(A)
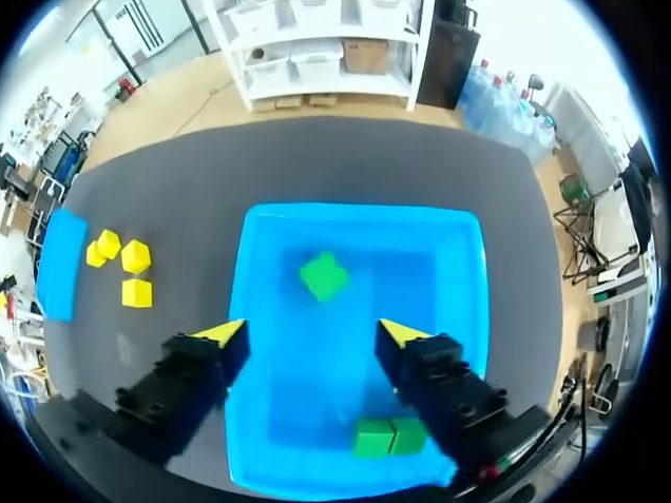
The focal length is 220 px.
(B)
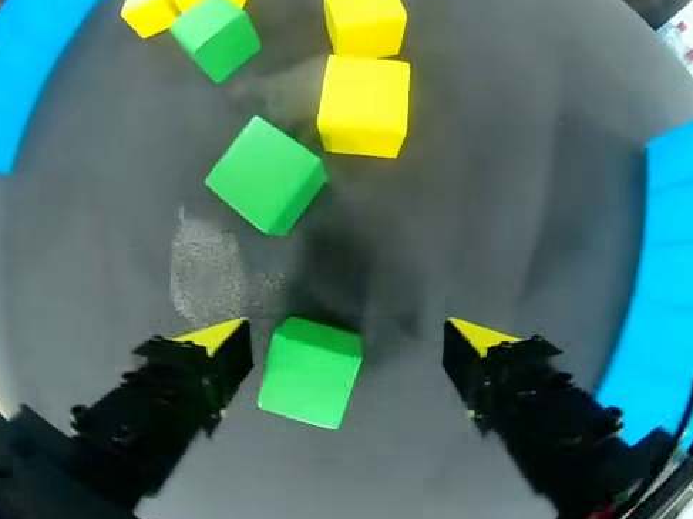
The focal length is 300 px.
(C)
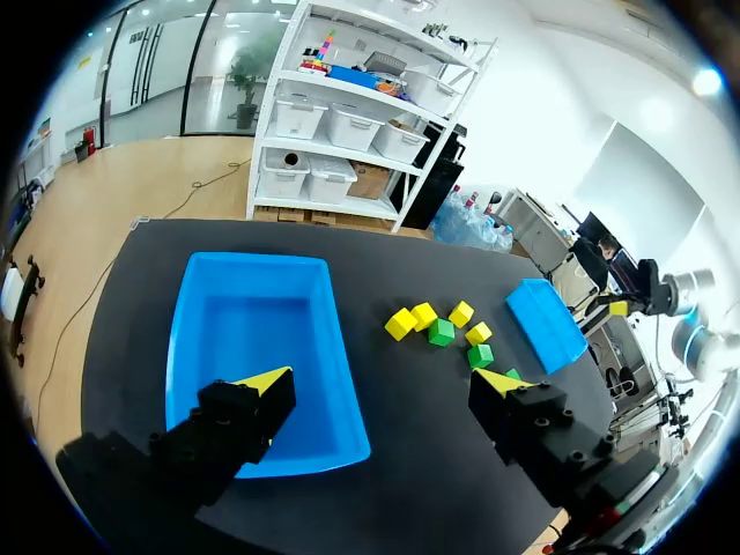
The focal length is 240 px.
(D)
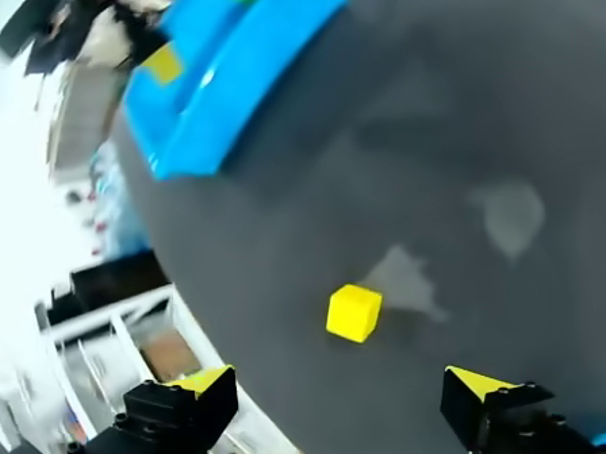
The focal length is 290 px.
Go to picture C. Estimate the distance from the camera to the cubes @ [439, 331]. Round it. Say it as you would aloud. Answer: Thirty-five centimetres
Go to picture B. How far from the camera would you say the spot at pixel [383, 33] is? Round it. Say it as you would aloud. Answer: Ten centimetres
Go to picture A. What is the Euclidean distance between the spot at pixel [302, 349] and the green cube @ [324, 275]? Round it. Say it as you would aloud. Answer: Seven centimetres
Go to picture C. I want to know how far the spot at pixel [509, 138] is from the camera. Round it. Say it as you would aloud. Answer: One hundred eighty-six centimetres
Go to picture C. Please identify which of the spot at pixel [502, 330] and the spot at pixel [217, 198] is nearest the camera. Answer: The spot at pixel [502, 330]
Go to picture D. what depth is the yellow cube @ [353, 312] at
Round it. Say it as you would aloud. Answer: Nineteen centimetres
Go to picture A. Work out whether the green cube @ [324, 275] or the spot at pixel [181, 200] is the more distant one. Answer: The spot at pixel [181, 200]
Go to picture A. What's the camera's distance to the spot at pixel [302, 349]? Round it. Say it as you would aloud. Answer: Eighteen centimetres
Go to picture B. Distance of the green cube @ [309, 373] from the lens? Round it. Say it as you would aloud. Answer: Nine centimetres
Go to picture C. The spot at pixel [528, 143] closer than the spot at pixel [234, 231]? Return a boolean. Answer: False
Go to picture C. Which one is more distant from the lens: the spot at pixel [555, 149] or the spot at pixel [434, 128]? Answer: The spot at pixel [555, 149]
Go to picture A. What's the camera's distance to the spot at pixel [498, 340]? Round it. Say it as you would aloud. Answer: Eighteen centimetres
